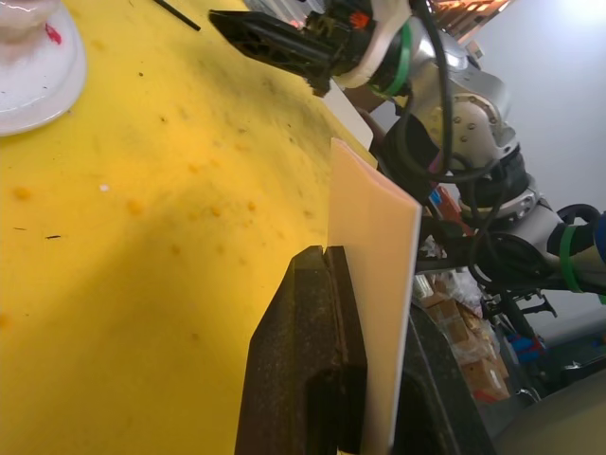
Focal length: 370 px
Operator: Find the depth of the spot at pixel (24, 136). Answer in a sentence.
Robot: The distance between the camera and the spot at pixel (24, 136) comes out to 12.7 cm.
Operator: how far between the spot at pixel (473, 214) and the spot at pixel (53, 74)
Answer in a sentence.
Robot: In the real scene, the spot at pixel (473, 214) and the spot at pixel (53, 74) are separated by 32.7 cm, point to point.
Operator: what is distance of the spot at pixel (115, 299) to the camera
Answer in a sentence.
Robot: Relative to the camera, the spot at pixel (115, 299) sits at a depth of 12.2 cm.
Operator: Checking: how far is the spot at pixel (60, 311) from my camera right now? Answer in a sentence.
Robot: The spot at pixel (60, 311) is at a depth of 10.7 cm.
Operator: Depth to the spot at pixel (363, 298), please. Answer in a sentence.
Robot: From where the picture was taken, the spot at pixel (363, 298) is about 6.3 cm away.
